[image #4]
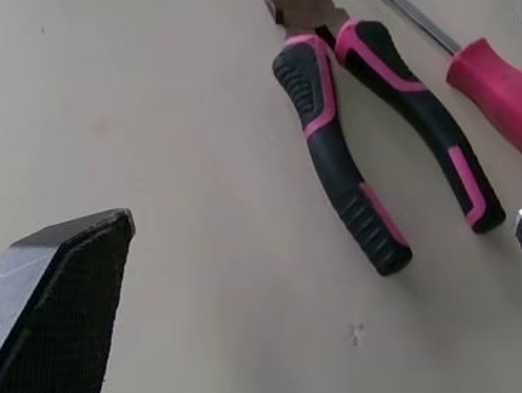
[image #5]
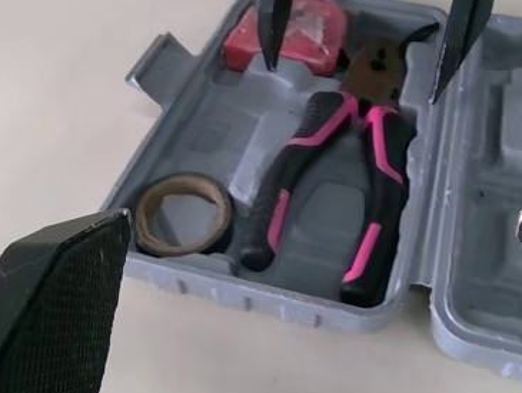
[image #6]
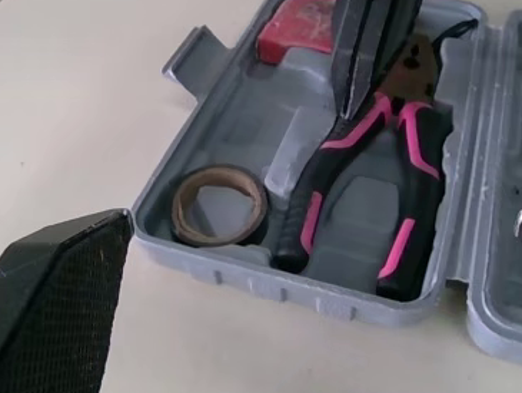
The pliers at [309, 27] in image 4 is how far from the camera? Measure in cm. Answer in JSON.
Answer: {"estimate_cm": 23.2}
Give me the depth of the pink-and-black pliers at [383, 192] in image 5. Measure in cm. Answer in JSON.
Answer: {"estimate_cm": 22.5}
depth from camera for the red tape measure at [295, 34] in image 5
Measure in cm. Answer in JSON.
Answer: {"estimate_cm": 29.4}
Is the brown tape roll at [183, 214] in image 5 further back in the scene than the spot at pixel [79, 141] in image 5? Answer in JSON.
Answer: {"estimate": false}
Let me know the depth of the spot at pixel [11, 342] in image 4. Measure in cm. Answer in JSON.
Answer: {"estimate_cm": 6.2}
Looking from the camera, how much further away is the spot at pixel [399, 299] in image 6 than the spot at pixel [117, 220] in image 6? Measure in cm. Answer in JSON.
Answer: {"estimate_cm": 10.3}
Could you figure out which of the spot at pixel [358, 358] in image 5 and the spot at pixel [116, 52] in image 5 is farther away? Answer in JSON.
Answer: {"estimate": "spot at pixel [116, 52] in image 5"}
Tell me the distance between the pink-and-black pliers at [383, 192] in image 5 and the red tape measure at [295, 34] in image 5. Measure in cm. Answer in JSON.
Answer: {"estimate_cm": 11.2}
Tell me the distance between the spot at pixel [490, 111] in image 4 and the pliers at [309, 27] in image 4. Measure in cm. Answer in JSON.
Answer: {"estimate_cm": 8.0}
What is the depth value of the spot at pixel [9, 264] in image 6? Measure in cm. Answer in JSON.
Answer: {"estimate_cm": 7.3}
